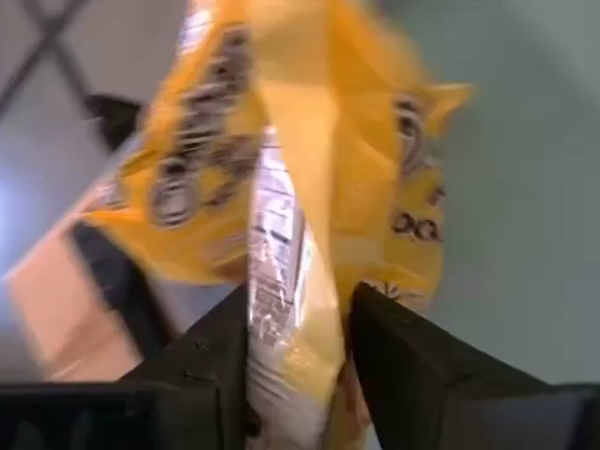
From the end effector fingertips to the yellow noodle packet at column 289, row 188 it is 1.4 inches.
